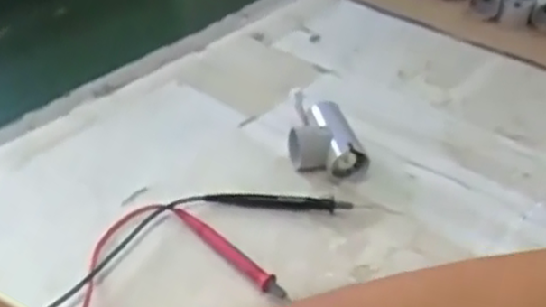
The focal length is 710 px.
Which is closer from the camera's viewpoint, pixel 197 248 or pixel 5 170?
pixel 197 248

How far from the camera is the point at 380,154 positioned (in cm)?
62.4

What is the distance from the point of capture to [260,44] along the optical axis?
2.510 feet

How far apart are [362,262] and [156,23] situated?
0.732m

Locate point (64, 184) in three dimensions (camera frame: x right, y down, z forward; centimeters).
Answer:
(-16.6, 2.5, 56.3)

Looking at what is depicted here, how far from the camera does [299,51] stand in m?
0.760

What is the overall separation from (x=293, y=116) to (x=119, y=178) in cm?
16.3

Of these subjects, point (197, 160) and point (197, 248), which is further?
point (197, 160)

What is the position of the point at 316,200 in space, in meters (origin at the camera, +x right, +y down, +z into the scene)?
(0.034, 0.036, 0.557)

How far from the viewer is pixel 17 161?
581 mm

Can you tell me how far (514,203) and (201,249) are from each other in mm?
258

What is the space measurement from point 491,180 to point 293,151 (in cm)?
16.7

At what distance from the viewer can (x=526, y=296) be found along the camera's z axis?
29.2cm

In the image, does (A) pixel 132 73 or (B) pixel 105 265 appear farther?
(A) pixel 132 73

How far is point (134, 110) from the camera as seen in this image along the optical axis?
24.93 inches

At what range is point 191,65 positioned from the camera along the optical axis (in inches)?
28.70

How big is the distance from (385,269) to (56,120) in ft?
1.041

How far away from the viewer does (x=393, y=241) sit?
0.536 meters

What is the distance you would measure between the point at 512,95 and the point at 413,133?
0.393 ft

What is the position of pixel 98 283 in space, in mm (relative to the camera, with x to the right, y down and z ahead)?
(-120, 89, 484)

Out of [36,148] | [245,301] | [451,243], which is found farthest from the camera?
[36,148]

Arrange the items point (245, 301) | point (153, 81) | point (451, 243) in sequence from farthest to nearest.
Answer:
point (153, 81), point (451, 243), point (245, 301)

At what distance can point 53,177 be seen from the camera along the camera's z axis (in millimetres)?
569
